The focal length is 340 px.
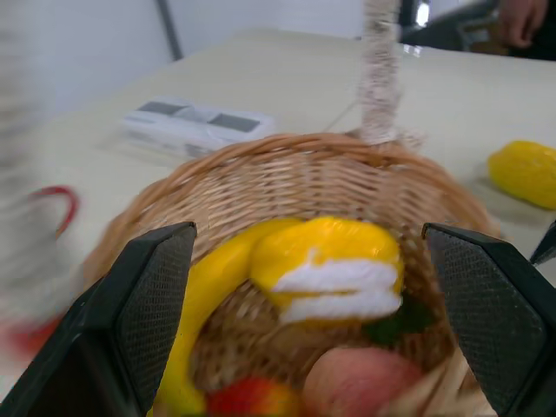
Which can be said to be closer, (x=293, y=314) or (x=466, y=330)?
(x=466, y=330)

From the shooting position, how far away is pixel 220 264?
0.216 meters

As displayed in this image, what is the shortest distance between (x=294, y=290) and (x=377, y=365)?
6.5 centimetres

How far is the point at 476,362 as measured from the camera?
77 millimetres

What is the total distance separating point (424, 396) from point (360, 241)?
0.324 feet

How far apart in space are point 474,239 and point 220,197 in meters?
0.174

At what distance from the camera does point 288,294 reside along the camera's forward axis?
199 millimetres

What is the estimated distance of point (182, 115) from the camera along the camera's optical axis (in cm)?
41.0

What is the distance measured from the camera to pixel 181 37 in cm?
83.5

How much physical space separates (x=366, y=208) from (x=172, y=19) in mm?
800

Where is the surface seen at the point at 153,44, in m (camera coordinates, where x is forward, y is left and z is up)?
(0.793, 0.291, 0.387)

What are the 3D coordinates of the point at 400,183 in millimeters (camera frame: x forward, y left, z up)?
(199, -72, 15)

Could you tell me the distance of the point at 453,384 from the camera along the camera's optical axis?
3.83 inches

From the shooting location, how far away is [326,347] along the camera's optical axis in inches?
8.03

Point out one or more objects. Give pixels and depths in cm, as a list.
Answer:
- banana [261,260]: 21.2 cm

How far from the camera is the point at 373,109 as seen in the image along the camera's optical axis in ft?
0.614

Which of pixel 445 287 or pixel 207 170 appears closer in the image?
pixel 445 287

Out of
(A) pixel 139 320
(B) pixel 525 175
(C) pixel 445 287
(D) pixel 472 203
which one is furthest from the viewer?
(B) pixel 525 175
